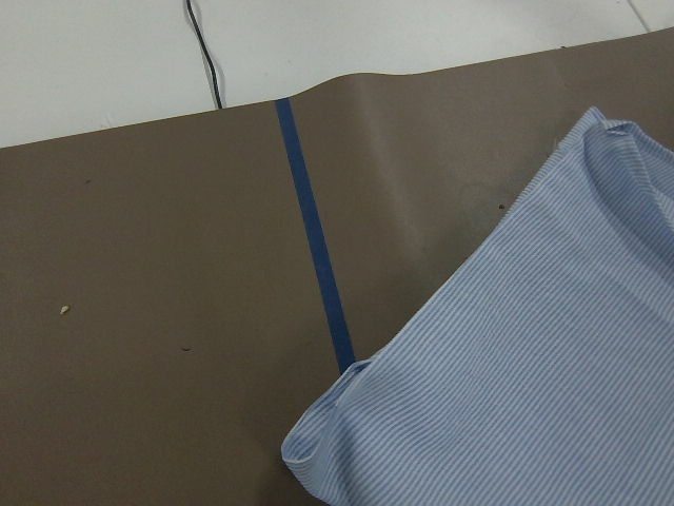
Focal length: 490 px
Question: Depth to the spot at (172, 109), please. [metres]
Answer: approx. 0.466 metres

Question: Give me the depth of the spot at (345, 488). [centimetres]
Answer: approx. 23.8 centimetres

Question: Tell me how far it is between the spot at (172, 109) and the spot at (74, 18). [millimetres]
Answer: approx. 164 millimetres

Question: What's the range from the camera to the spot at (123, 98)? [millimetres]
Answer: approx. 469 millimetres

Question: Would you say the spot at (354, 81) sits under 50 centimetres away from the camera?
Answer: yes

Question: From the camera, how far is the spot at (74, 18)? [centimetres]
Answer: approx. 50.7 centimetres

